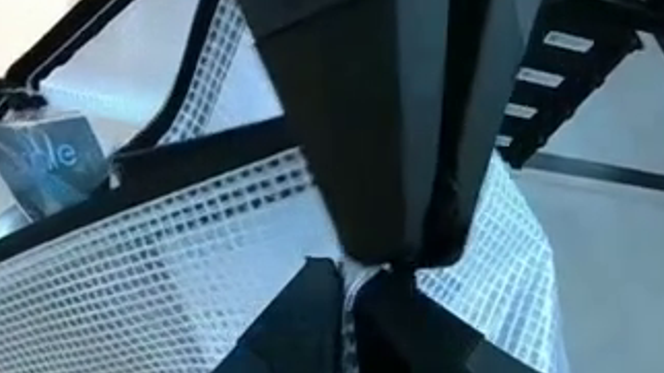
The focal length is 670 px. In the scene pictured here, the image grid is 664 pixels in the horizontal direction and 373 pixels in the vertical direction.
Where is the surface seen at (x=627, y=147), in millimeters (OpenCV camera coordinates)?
(936, -126, 2189)

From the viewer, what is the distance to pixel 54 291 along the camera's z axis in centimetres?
14.5

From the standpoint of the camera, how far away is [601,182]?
201.9cm

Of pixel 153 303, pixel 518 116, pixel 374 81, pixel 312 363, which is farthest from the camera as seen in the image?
pixel 518 116

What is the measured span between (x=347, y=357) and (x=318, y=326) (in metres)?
0.016

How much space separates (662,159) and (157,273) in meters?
2.362

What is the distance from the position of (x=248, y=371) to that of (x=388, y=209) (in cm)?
3.3

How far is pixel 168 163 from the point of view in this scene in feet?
0.399

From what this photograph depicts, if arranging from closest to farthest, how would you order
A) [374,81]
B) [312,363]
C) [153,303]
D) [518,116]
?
[312,363], [374,81], [153,303], [518,116]

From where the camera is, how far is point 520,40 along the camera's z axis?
103 millimetres

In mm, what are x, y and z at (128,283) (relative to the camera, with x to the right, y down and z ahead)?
(-42, 20, 135)

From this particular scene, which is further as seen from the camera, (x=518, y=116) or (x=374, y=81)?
(x=518, y=116)

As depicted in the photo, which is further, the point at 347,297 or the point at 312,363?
the point at 347,297

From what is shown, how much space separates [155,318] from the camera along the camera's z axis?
13.6cm

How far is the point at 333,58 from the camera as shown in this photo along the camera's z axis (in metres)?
0.093

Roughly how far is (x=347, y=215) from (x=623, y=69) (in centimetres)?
266.0

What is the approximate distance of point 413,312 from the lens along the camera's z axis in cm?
8.2

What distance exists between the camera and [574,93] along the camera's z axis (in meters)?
0.631

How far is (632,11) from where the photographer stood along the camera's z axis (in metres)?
0.575

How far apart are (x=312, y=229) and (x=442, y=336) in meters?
0.043

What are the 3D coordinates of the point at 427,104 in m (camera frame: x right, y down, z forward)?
(0.013, -0.011, 0.091)

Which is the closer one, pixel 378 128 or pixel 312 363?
pixel 312 363
